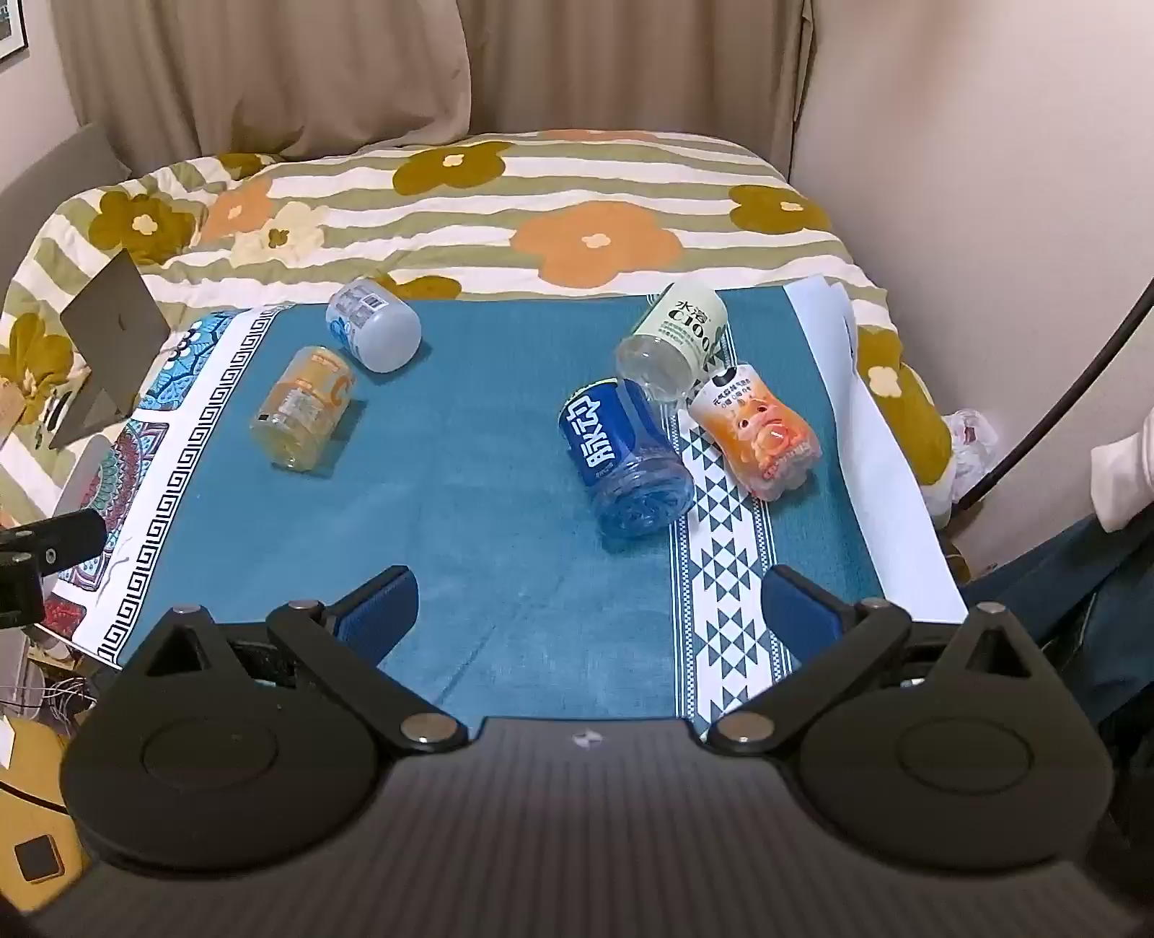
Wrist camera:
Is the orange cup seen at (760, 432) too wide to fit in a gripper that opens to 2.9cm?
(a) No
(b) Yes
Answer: (b)
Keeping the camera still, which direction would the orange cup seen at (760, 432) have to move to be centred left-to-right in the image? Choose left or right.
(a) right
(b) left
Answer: (b)
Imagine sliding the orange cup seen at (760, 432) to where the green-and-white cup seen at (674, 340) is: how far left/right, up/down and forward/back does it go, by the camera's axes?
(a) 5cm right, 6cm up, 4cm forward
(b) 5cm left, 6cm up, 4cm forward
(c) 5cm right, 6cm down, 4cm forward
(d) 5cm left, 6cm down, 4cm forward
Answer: (b)
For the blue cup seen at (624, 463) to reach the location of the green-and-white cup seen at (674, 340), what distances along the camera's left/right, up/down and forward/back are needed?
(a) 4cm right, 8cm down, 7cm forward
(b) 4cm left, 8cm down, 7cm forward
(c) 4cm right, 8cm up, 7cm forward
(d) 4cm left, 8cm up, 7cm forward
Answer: (c)
